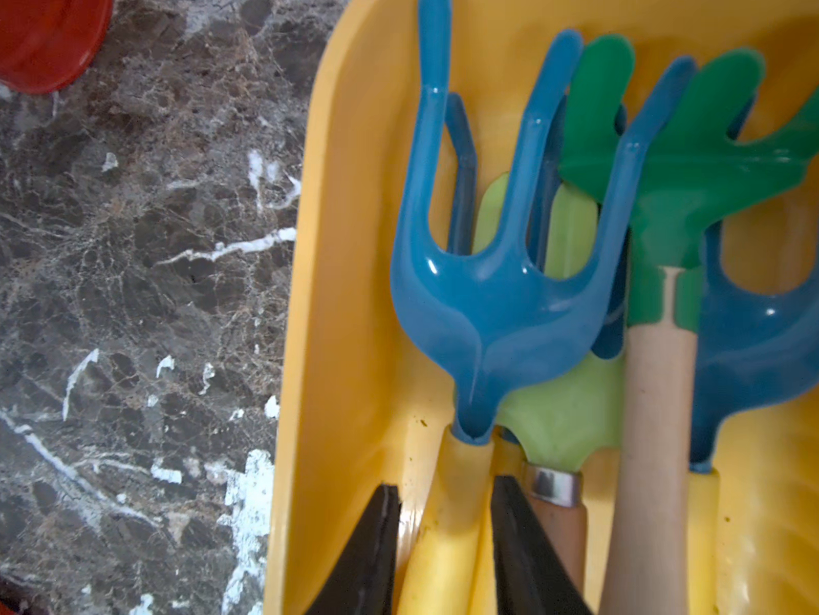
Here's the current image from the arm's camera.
Tell me the sideways distance I'd have to cover to line up with the rake seen at [491, 308]. No need to be exact. 16 millimeters to the right
State the up/down offset of the rake seen at [491, 308] from the gripper's pointing line in the tool frame. No need to be exact. 41 millimeters up
How far is the rake seen at [491, 308] from where the picture was taken? No need to be exact. about 105 millimeters
